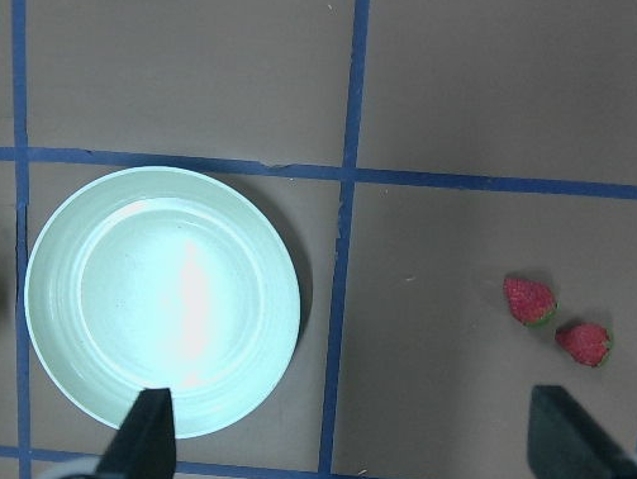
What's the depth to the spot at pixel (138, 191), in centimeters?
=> 41.5 centimeters.
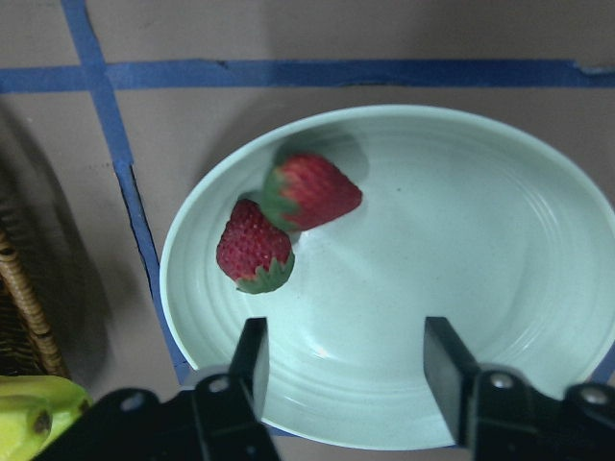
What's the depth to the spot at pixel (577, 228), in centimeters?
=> 17.1 centimeters.
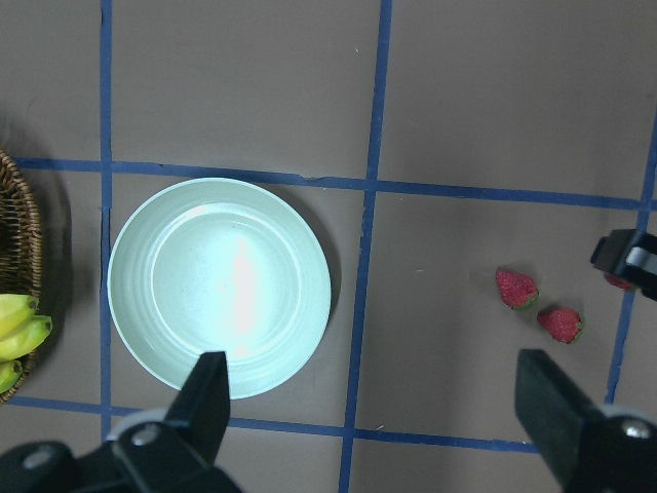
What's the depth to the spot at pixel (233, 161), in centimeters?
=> 42.3 centimeters.
